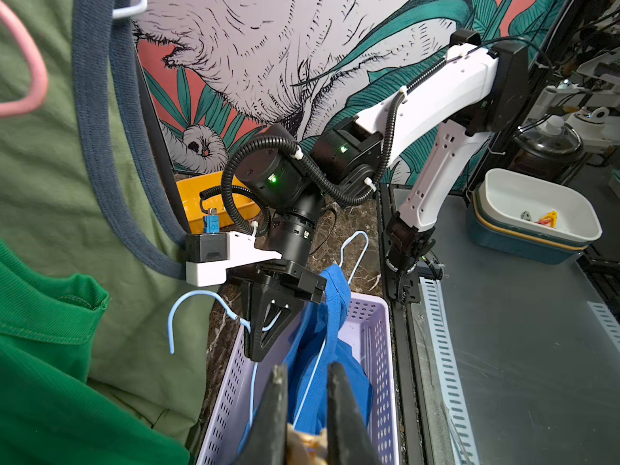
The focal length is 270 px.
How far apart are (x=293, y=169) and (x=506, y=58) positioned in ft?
0.94

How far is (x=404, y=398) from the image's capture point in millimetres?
483

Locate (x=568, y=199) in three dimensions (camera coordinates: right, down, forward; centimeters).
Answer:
(66.1, -8.1, 70.3)

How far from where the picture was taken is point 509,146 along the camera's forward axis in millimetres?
766

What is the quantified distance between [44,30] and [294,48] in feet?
2.04

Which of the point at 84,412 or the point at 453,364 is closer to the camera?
the point at 84,412

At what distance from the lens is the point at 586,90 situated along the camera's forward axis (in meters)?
0.64

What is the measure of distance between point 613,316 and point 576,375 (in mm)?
207

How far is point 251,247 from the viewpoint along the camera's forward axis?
274 mm

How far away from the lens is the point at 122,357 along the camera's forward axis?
301mm

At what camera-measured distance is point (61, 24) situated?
0.435ft

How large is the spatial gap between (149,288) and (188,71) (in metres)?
0.68

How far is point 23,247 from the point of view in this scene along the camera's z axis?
189mm

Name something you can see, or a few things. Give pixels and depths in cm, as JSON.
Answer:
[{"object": "tan-orange clothespin", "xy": [305, 450], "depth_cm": 6.2}]

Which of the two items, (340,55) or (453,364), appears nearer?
(453,364)

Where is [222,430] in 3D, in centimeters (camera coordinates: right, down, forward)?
(-13.2, 27.6, 40.0)

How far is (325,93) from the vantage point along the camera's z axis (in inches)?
28.08

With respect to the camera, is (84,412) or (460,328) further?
(460,328)
